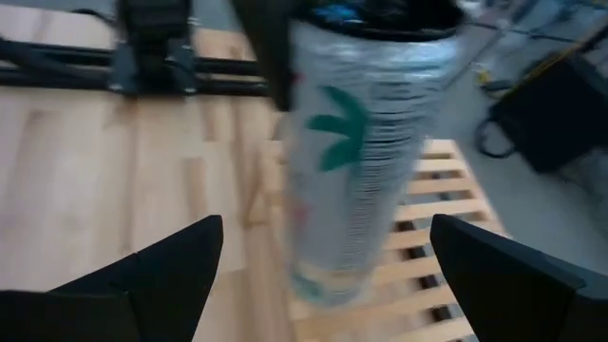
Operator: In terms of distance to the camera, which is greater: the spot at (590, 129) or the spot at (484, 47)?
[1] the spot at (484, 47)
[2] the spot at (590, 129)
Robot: [1] the spot at (484, 47)
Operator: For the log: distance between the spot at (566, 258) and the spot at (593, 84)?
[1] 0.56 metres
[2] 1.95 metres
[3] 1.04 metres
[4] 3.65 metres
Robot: [3] 1.04 metres
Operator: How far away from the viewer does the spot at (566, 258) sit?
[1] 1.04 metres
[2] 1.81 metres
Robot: [2] 1.81 metres
